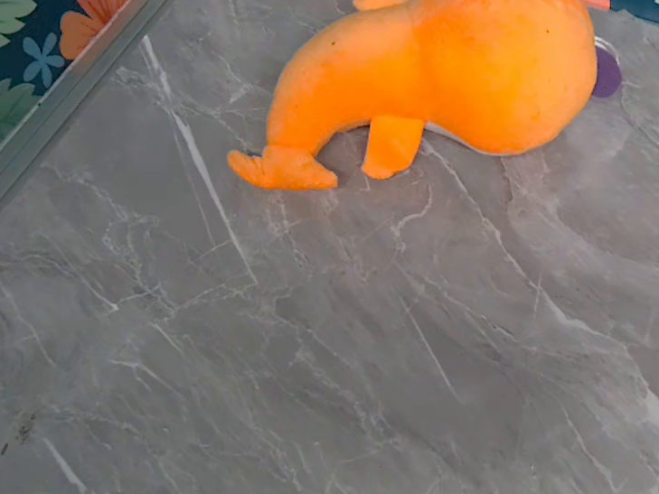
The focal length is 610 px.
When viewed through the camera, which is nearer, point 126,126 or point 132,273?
point 132,273

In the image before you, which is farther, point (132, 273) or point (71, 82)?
point (71, 82)

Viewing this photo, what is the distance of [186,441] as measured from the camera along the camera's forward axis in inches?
12.56

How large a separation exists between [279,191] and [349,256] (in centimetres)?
6.1

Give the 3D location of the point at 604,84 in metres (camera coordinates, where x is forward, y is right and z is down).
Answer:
(0.391, 0.187, -0.107)

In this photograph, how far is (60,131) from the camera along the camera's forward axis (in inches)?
17.12

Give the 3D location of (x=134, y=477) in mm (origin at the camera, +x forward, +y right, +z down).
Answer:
(314, -82, 99)

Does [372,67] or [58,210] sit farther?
[58,210]

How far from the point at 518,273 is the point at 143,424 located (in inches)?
8.01

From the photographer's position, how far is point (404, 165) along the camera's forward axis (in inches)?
15.07

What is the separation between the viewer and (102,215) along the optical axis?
39.6 centimetres

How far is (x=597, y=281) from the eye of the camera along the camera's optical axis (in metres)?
0.335

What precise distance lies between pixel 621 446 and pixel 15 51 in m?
0.455

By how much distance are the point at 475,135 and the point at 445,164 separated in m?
0.033

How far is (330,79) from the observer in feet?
1.224

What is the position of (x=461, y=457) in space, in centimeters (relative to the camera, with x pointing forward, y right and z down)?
(29.4, 6.5, 9.8)

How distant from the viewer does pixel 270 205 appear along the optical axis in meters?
0.389

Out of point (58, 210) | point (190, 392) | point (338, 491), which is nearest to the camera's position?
point (338, 491)

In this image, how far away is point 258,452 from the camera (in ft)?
1.021

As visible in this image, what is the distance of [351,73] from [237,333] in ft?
0.496

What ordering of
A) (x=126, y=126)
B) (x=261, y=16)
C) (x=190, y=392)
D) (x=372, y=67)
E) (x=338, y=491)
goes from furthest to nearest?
(x=261, y=16) → (x=126, y=126) → (x=372, y=67) → (x=190, y=392) → (x=338, y=491)

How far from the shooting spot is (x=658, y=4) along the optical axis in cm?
46.1

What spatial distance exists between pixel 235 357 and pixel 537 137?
0.205 metres
